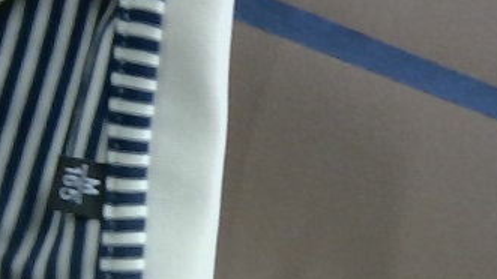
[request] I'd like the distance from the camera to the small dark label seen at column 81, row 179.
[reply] 17.5 cm
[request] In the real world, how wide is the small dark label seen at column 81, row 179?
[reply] 1.2 cm
